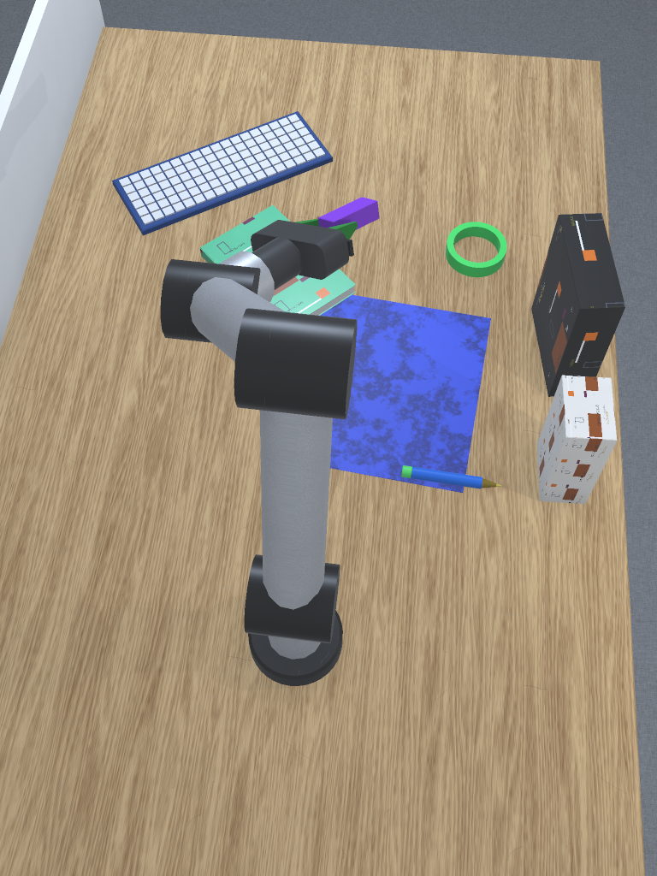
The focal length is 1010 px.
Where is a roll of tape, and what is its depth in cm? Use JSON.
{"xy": [481, 233], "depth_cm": 166.8}
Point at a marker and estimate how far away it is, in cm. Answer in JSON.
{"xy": [446, 477], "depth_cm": 143.1}
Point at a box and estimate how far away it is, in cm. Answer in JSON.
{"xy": [577, 299], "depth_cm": 134.3}
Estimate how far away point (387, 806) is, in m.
1.22
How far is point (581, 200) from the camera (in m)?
1.72
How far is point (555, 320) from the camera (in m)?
1.46
